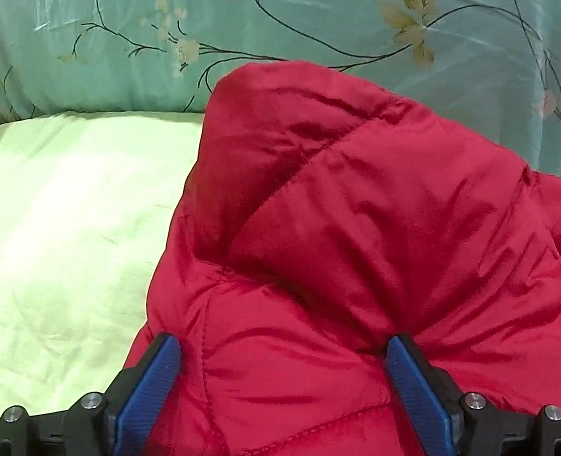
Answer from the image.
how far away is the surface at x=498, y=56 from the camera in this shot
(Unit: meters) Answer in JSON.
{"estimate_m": 0.180}
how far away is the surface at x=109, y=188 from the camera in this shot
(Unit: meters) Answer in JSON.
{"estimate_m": 0.206}
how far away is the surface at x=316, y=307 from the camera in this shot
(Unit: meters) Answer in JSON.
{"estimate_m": 0.109}
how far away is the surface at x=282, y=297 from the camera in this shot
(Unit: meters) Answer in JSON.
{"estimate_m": 0.112}
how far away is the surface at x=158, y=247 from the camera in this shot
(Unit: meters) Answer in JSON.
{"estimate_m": 0.182}
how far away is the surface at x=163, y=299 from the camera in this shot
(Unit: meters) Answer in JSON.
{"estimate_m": 0.118}
